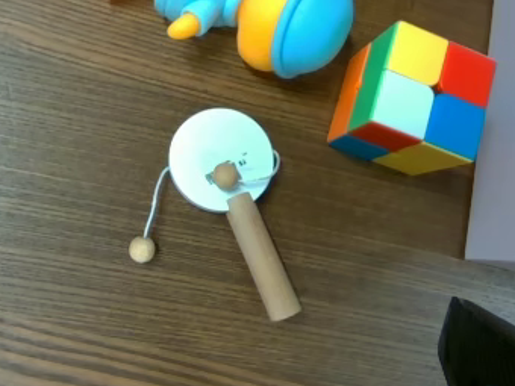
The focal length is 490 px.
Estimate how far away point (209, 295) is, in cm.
23.2
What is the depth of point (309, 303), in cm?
23.8
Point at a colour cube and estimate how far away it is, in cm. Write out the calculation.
Location: (408, 120)
Edge pixels: (346, 77), (482, 123)
Apparent size = √((482 - 346)² + (123 - 77)²) = 144 px
True size ≈ 6.5 cm
Depth = focal length × true size / apparent size = 490 × 6.5 / 144 = 22.1 cm
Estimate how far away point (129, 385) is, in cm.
22.0
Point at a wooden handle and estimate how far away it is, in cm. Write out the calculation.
Location: (273, 283)
Edge pixels: (234, 196), (287, 316)
Apparent size = √((287 - 234)² + (316 - 196)²) = 131 px
True size ≈ 5.8 cm
Depth = focal length × true size / apparent size = 490 × 5.8 / 131 = 21.7 cm
